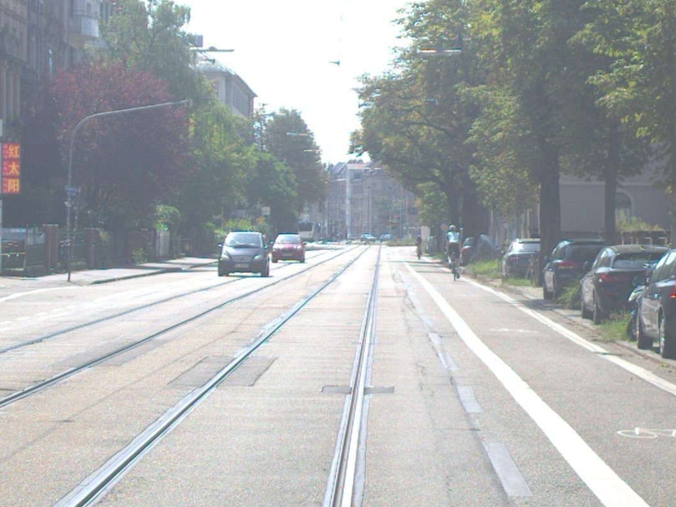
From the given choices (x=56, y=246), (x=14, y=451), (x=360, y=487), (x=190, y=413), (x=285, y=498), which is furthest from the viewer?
(x=56, y=246)

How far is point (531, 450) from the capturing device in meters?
15.7

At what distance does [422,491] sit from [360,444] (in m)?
3.00

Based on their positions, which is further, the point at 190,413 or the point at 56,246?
the point at 56,246

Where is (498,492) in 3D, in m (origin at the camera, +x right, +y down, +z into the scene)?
(0.96, 1.42, 13.06)

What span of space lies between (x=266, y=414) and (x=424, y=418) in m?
1.30

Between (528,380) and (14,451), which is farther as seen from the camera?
(528,380)

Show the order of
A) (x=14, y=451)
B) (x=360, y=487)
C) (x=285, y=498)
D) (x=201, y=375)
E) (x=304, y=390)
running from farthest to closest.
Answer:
1. (x=201, y=375)
2. (x=304, y=390)
3. (x=14, y=451)
4. (x=360, y=487)
5. (x=285, y=498)

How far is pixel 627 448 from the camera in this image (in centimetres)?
1614

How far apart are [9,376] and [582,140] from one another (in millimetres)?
26849

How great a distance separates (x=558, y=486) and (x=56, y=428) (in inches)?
189

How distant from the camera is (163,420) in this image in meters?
17.5

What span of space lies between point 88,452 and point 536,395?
22.6 ft

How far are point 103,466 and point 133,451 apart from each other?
1129 mm

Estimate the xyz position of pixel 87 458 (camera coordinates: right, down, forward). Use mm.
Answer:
(-1662, 1355, 14489)

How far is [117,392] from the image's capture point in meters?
20.2

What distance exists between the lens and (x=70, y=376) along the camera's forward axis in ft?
73.4

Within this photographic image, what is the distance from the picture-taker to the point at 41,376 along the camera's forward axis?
22.1m

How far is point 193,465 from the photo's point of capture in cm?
1424

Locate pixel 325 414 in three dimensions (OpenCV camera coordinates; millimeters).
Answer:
(-107, 1321, 18000)

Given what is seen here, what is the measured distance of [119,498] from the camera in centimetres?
1278

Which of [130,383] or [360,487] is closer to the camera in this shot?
[360,487]

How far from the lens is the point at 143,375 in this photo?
22.2 meters
